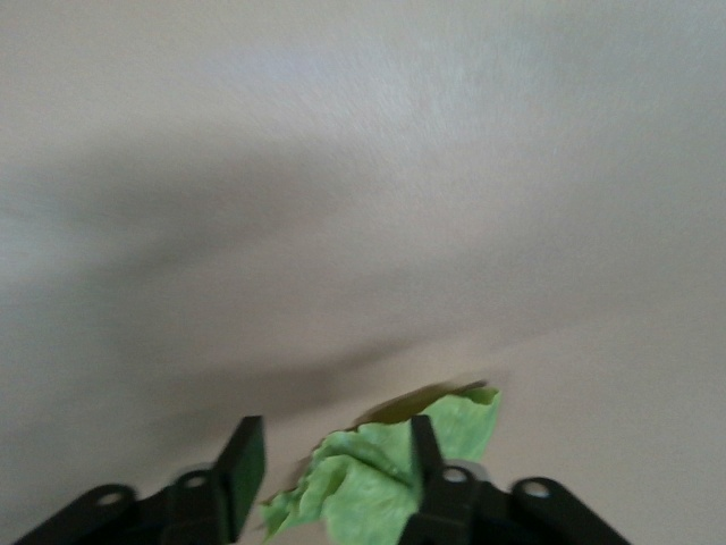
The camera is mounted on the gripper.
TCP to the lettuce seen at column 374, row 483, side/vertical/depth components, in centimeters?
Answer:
1.6 to the right / 5.7 down / 5.9 forward
